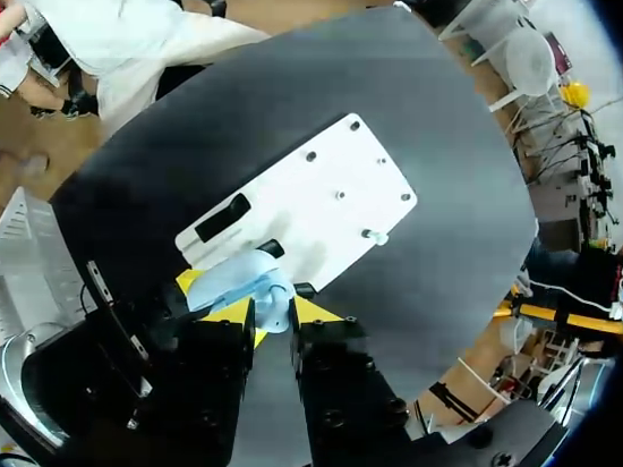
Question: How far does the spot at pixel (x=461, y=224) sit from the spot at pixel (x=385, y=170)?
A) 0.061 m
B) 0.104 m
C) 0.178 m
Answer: C)

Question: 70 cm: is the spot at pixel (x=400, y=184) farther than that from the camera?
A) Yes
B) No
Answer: B)

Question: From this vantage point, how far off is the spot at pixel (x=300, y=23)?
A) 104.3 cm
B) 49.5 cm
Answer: A)

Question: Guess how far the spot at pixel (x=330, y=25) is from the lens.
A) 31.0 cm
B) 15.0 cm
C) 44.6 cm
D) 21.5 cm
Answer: A)

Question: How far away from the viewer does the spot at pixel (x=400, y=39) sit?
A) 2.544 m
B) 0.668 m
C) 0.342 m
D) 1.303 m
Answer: C)

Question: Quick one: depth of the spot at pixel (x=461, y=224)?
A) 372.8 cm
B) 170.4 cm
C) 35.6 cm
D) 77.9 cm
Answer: C)

